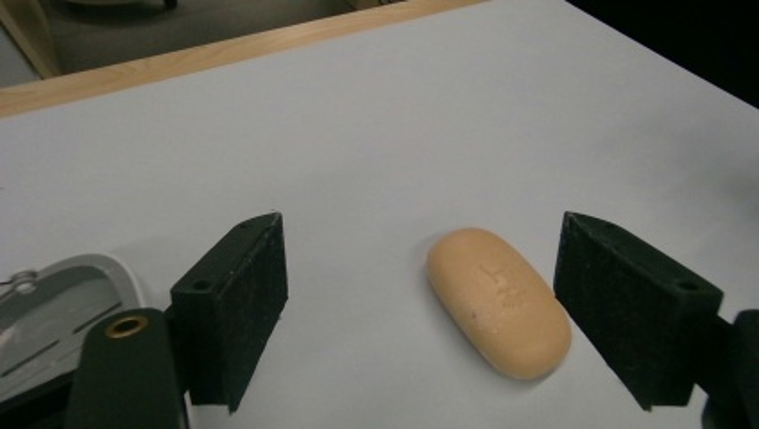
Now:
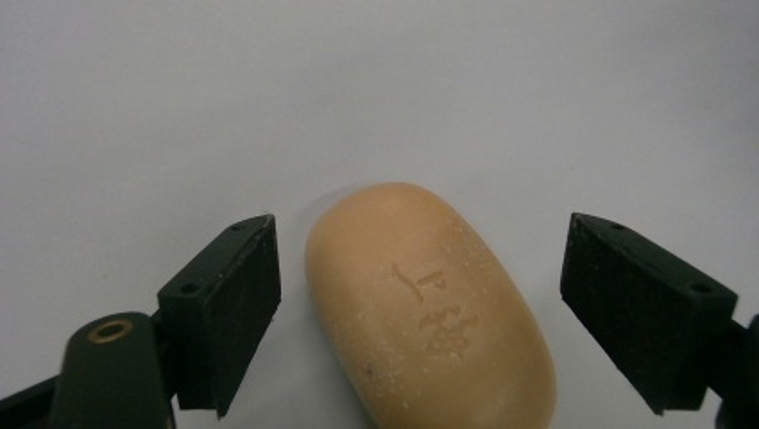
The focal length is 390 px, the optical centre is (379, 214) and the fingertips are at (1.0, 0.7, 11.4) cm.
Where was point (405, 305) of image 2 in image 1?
[488, 284]
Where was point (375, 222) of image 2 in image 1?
[466, 245]
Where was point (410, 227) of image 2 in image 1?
[485, 248]
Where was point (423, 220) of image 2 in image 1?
[491, 244]
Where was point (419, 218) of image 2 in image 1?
[489, 243]
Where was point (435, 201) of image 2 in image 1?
[496, 236]
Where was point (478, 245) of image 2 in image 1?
[521, 258]
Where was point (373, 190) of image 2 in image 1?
[461, 230]
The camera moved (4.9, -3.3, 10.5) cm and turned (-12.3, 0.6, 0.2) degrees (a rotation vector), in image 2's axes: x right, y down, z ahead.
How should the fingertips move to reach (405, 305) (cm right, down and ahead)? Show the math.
Match in image 1: (488, 284)
Lens distortion: small
Without the rotation = (488, 284) rotated by (12.3, -0.6, -0.2) degrees = (482, 199)
Parallax in y = 199 - 305 = -106 px
Pixels from centre = 199 - 214 = -15 px
Depth = (focal length * move down - pixels from centre * move ahead) / parallax = (390 * (-3.3) - (-15) * 10.5) / (-106) = (-1287 - (-157.5)) / (-106) = -1129.5 / (-106) = 10.7 cm
Right of the camera = (x - centre x) * depth / focal length = (405 - 379) * 10.7 / 390 = 0.7 cm
Down from the camera = (y - centre y) * depth / focal length = (305 - 214) * 10.7 / 390 = 2.5 cm
From the fingertips = (right, down, depth) - fingertips = (0.7, 2.5, 10.7) - (1.0, 0.7, 11.4) = (-0.3, 1.8, -0.7) cm
Between the fingers? maybe
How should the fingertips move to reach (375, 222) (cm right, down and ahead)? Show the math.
Match in image 1: (466, 245)
Lens distortion: small
Without the rotation = (466, 245) rotated by (12.3, -0.6, -0.2) degrees = (462, 161)
Parallax in x = 462 - 375 = 87 px
Pixels from centre = 462 - 379 = 83 px
Depth = (focal length * move right - pixels from centre * move ahead) / parallax = (390 * 4.9 - 83 * 10.5) / 87 = (1911 - 871.5) / 87 = 1039.5 / 87 = 11.9 cm
Right of the camera = (x - centre x) * depth / focal length = (375 - 379) * 11.9 / 390 = -0.1 cm
Down from the camera = (y - centre y) * depth / focal length = (222 - 214) * 11.9 / 390 = 0.2 cm
From the fingertips = (right, down, depth) - fingertips = (-0.1, 0.2, 11.9) - (1.0, 0.7, 11.4) = (-1.1, -0.5, 0.5) cm
Between the fingers? maybe
